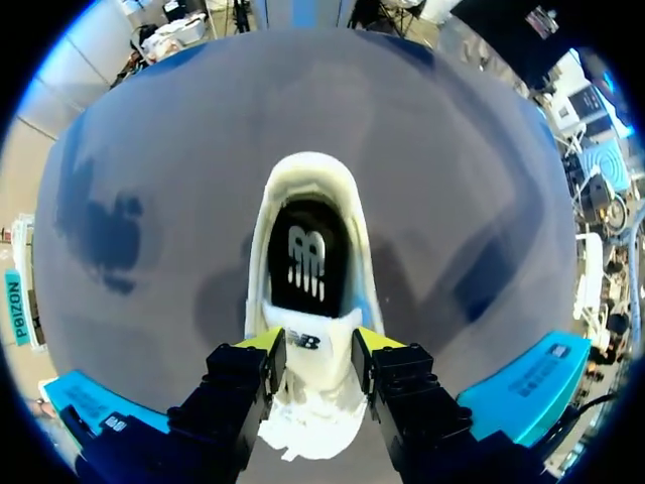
What's the distance from my viewpoint to the black insole at 308,252? (in cm)
16.7cm.
What's the distance from my viewpoint to the tongue at 312,326? (in cm)
11.3cm.
What's the distance from my viewpoint to pixel 332,150? (in cm)
21.8cm.
